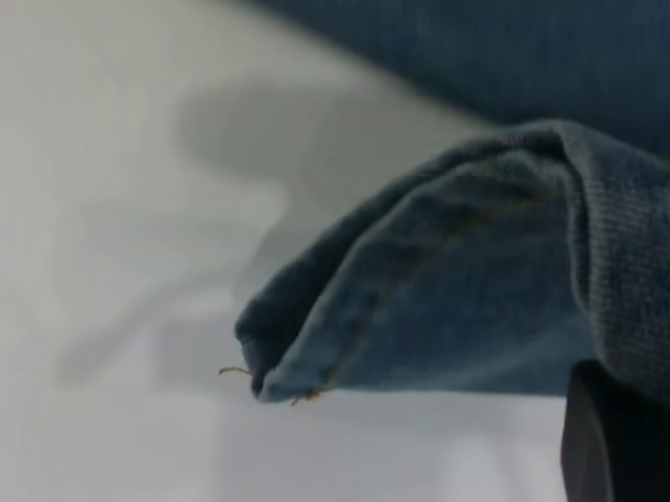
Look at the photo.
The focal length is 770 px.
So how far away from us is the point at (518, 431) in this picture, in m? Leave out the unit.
0.221

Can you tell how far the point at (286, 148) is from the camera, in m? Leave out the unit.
0.224

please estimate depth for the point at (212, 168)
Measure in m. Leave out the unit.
0.224

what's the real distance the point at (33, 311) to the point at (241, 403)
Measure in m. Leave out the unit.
0.065

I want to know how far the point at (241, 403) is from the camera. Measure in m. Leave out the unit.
0.223

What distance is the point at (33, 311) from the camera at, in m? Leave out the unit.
0.221

